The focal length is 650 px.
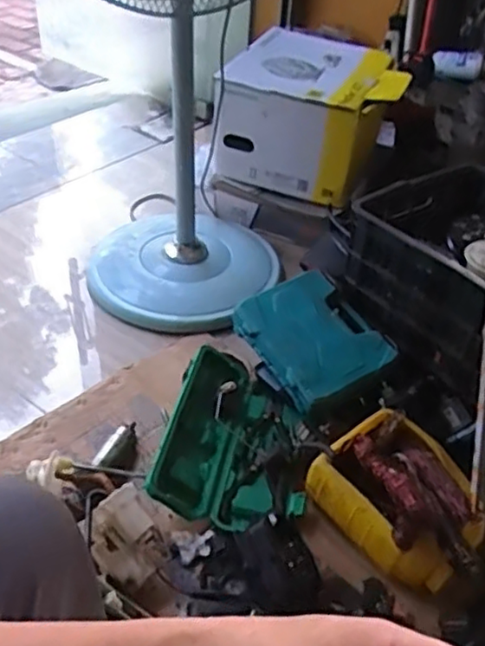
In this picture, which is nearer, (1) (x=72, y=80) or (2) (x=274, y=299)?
(2) (x=274, y=299)

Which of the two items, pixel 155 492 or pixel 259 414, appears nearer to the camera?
pixel 155 492

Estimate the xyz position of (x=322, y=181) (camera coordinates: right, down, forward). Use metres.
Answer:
(0.169, -0.299, 1.360)

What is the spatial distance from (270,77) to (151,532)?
1011mm

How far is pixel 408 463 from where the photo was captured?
88.1cm

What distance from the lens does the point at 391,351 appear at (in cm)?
107.3

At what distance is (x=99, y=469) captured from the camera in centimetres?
90.4

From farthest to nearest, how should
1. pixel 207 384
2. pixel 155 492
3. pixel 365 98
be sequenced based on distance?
pixel 365 98, pixel 207 384, pixel 155 492

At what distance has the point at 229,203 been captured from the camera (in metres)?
1.491

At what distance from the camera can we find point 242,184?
1.459 meters

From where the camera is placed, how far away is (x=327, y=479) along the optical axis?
34.37 inches

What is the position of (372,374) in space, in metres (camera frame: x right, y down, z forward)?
(0.211, 0.083, 1.046)

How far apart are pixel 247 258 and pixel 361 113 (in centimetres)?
37.0

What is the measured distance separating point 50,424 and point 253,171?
70.4 cm

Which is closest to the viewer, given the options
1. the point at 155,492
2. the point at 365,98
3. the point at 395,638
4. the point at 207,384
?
the point at 395,638

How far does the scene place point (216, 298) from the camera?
1.314m

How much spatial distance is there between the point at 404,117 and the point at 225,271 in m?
0.648

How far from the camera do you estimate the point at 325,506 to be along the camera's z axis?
89.3 centimetres

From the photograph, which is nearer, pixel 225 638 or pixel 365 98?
pixel 225 638

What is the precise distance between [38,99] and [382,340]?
1948 millimetres

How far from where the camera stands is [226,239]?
1.429 metres

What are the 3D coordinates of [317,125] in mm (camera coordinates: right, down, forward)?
(151, -397, 1298)

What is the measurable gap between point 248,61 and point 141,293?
57.7 centimetres
